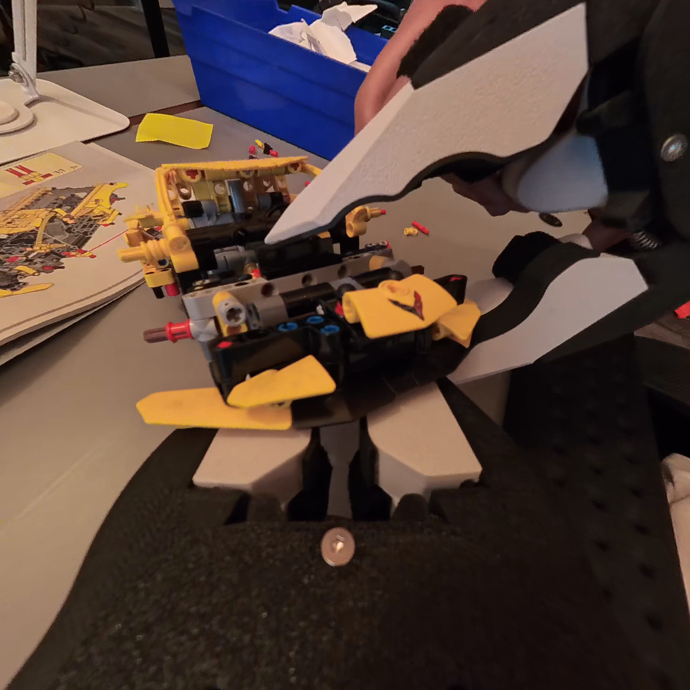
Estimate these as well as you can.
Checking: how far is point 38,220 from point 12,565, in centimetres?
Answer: 24.8 cm
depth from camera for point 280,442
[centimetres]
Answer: 7.2 cm
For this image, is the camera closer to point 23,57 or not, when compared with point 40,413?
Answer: No
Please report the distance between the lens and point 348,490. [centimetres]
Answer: 16.6 cm
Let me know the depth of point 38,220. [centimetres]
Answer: 23.5 cm
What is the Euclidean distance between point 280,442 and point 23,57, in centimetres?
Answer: 51.7 cm
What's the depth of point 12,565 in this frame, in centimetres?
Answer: 12.4 cm
